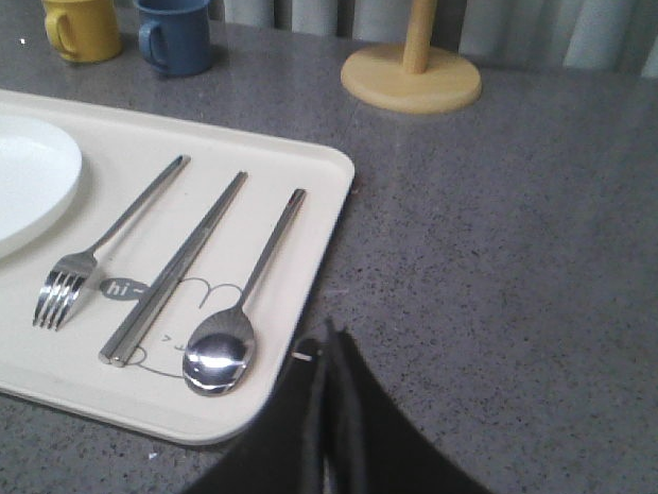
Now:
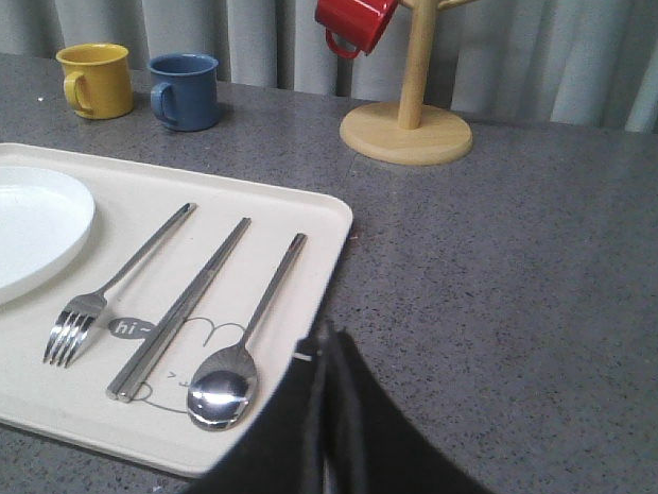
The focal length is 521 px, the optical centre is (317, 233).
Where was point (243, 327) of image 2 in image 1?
[240, 288]
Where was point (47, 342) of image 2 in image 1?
[36, 303]
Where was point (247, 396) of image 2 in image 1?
[246, 360]
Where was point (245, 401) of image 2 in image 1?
[243, 364]
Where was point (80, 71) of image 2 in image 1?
[62, 9]
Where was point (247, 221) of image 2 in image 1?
[244, 175]
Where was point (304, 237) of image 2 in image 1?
[303, 192]
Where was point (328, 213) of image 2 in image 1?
[328, 166]
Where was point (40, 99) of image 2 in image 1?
[22, 40]
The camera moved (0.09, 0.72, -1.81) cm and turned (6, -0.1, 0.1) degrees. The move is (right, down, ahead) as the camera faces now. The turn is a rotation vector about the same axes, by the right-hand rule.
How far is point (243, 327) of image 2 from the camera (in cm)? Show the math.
Match in image 1: (240, 288)
Lens distortion: small
Without the rotation = (240, 288) rotated by (-6, 0.1, -0.1) degrees = (240, 344)
Shift in y = 344 - 327 = 17 px
Pixels from centre = 344 - 233 = 111 px
Depth = (focal length × move down - pixels from centre × move ahead) / shift = (521 × 0.72 - 111 × (-1.81)) / 17 = (375.12 - (-200.91)) / 17 = 576.03 / 17 = 33.9 cm
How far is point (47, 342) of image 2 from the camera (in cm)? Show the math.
Match in image 1: (36, 303)
Lens distortion: small
Without the rotation = (36, 303) rotated by (-6, 0.1, -0.1) degrees = (32, 360)
Shift in y = 360 - 342 = 18 px
Pixels from centre = 360 - 233 = 127 px
Depth = (focal length × move down - pixels from centre × move ahead) / shift = (521 × 0.72 - 127 × (-1.81)) / 18 = (375.12 - (-229.87)) / 18 = 604.99 / 18 = 33.6 cm
